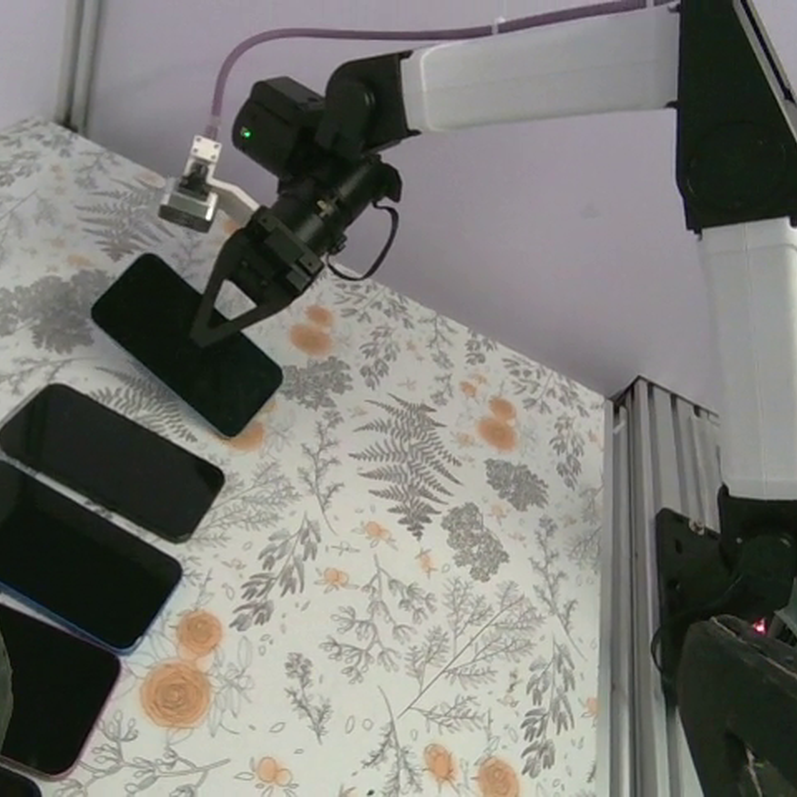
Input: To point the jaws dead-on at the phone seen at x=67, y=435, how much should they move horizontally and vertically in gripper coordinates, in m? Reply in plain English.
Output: It's 0.189 metres left and 0.161 metres down in the gripper's frame.
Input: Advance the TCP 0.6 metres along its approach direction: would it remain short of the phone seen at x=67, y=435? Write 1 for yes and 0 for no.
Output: 0
